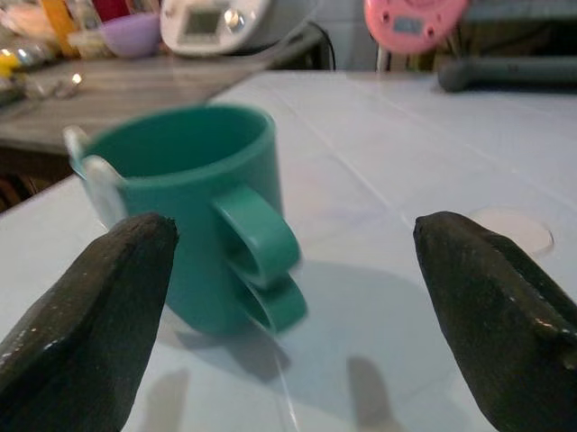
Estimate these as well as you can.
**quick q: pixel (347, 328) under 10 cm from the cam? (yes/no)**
no

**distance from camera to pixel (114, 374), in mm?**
66 mm

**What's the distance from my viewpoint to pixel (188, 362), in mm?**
169 mm

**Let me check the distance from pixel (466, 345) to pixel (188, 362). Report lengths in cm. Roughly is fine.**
13 cm

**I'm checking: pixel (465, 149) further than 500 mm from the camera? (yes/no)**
no

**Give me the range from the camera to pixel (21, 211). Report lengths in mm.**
308 mm

